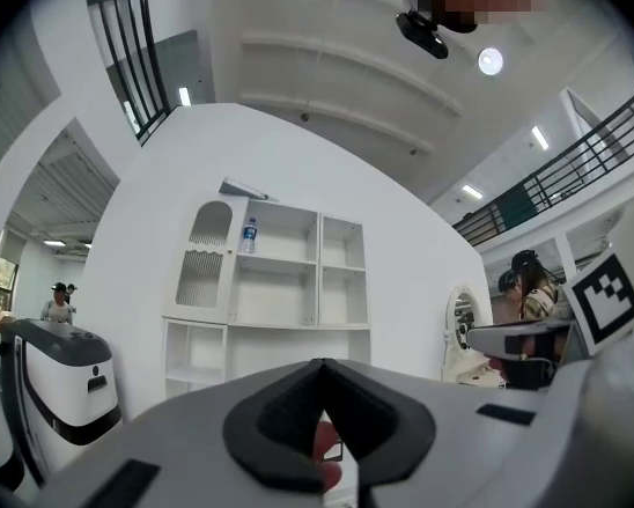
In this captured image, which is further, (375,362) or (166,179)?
(166,179)

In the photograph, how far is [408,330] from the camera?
1105 millimetres

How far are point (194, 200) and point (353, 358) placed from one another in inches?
48.74

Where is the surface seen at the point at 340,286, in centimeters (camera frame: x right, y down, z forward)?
(15.5, 21.1, 111.4)

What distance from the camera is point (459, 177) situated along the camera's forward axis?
334.9cm

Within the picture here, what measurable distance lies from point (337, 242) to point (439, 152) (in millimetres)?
4906

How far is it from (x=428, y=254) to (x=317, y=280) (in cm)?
118.9

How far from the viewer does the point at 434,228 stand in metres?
1.60

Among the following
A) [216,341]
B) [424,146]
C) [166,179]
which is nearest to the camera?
[216,341]

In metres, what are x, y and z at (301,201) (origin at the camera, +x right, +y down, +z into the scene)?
(-0.114, -0.382, 1.255)

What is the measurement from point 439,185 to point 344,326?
193.25 inches

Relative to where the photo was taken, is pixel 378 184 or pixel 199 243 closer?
pixel 199 243

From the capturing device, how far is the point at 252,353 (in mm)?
839

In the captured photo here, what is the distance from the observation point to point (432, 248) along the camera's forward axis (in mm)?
1481

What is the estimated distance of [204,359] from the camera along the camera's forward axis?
74.5cm

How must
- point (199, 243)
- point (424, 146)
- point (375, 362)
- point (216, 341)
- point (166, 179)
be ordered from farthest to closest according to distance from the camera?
1. point (424, 146)
2. point (166, 179)
3. point (375, 362)
4. point (216, 341)
5. point (199, 243)

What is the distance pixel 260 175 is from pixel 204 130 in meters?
0.92

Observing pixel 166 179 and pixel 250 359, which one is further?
pixel 166 179

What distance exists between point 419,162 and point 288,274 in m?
5.09

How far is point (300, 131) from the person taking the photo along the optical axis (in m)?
1.64

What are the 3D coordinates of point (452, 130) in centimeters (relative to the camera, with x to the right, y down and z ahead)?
(340.7, -322.9, 328.7)

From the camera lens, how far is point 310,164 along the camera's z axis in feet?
4.74

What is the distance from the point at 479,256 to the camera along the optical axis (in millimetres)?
1749
